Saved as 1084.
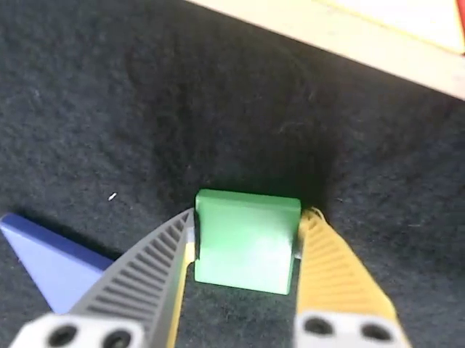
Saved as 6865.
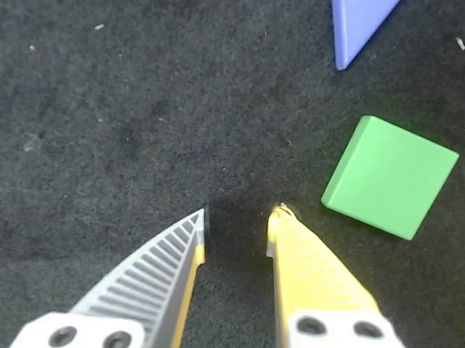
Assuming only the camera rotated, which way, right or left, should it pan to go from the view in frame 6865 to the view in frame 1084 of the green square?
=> right
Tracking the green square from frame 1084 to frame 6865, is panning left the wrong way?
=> yes
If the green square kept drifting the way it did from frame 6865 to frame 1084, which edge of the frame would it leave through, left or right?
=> left
